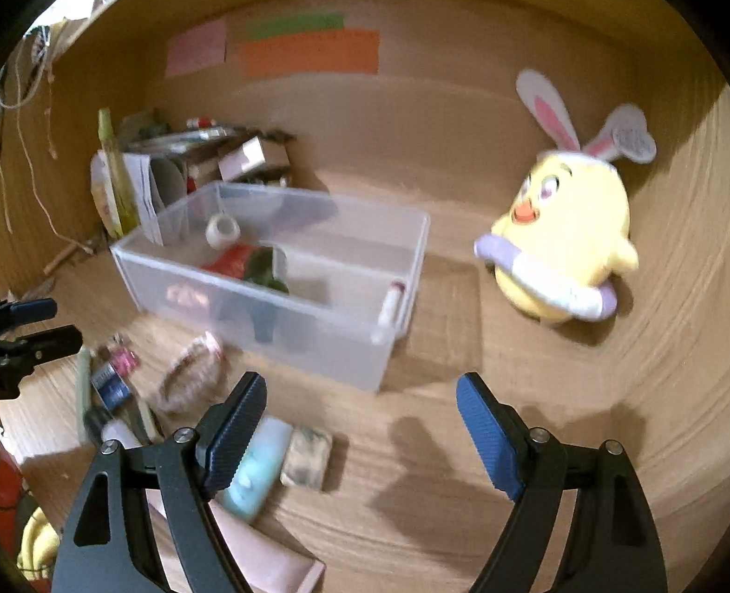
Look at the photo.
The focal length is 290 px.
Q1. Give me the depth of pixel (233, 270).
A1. Close to 27.2 cm.

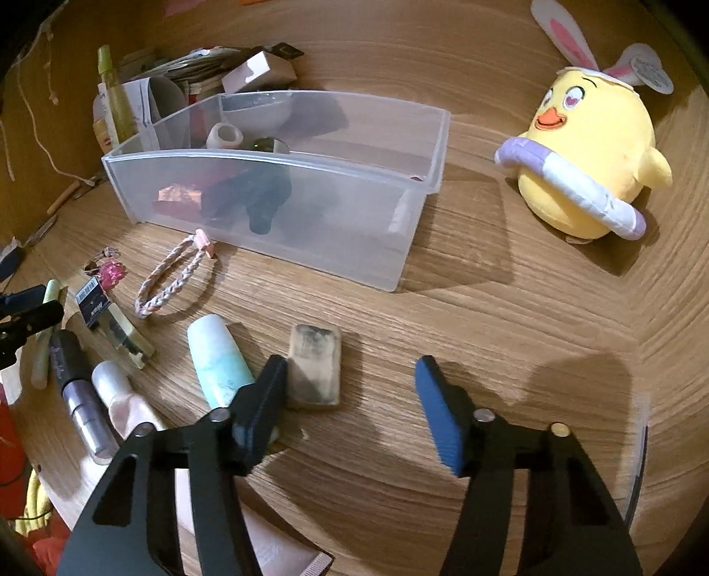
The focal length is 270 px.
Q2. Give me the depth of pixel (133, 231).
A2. Close to 19.3 cm.

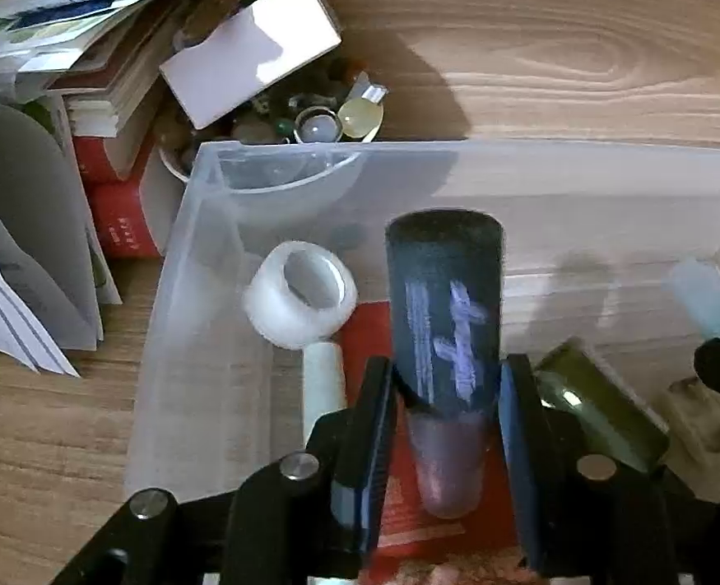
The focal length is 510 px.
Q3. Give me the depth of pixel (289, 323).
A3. Close to 18.3 cm.

